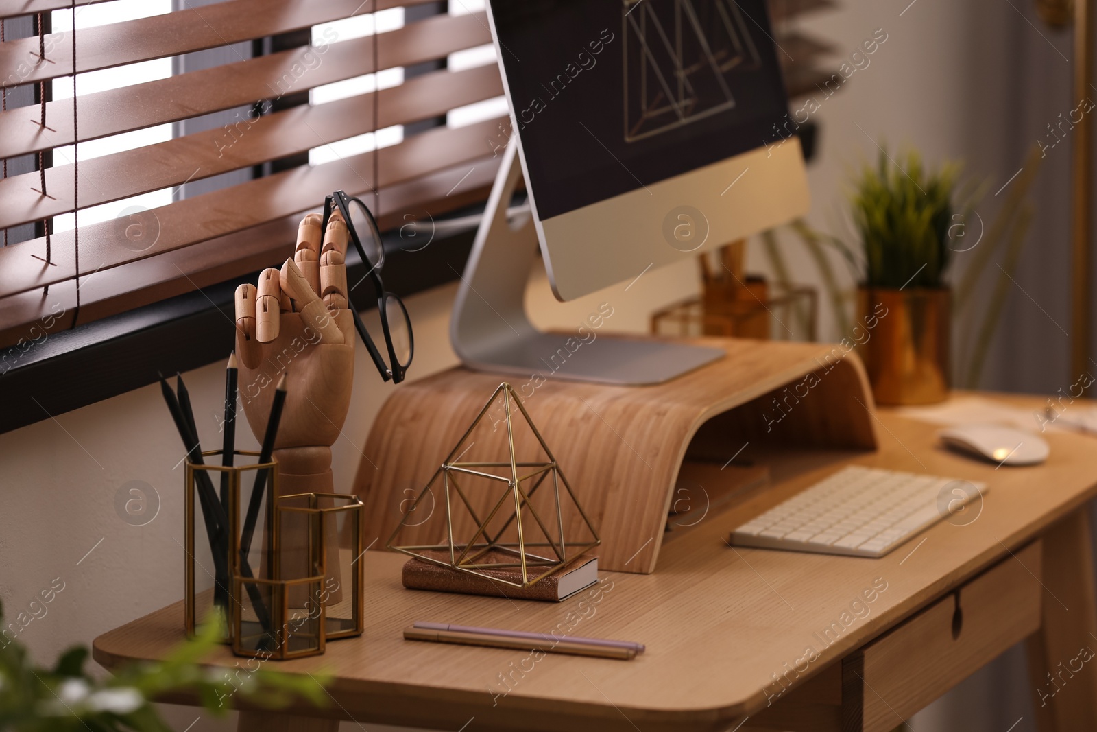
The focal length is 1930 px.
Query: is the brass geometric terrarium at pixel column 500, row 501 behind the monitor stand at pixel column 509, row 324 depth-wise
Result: No
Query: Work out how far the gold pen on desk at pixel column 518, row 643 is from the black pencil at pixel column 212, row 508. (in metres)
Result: 0.219m
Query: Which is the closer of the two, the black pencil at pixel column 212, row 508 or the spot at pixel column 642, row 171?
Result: The black pencil at pixel column 212, row 508
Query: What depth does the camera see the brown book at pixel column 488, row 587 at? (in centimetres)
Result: 137.2cm
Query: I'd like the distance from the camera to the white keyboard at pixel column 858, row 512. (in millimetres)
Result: 1541mm
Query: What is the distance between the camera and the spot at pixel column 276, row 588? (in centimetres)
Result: 124.8cm
